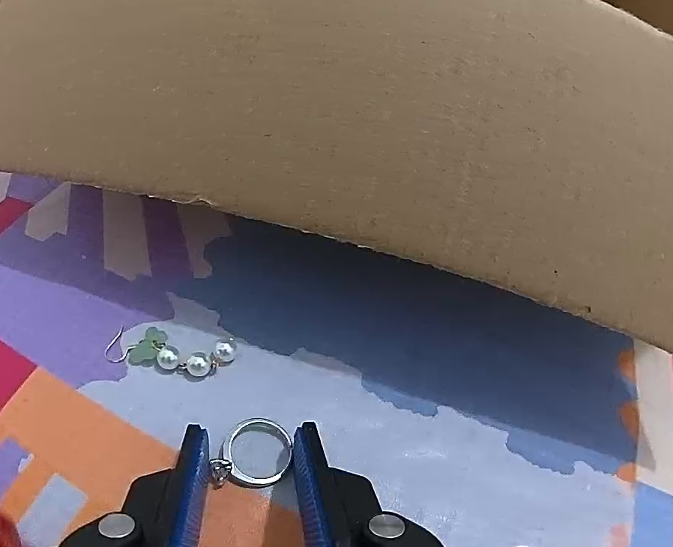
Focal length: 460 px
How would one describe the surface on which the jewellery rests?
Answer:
It bears a printed pattern of irregular patches in several colours, including purple, orange and pale blue.
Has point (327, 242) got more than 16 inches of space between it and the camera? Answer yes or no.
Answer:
No
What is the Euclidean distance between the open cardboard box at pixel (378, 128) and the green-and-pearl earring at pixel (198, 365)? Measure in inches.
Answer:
~3.2 inches
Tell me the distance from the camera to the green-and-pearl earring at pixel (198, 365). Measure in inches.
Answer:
~4.9 inches
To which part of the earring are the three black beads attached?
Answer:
The three beads are white, not black.
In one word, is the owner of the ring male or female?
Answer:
Unknown
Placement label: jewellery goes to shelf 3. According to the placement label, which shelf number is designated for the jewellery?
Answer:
The label designates shelf 3 for the jewellery.
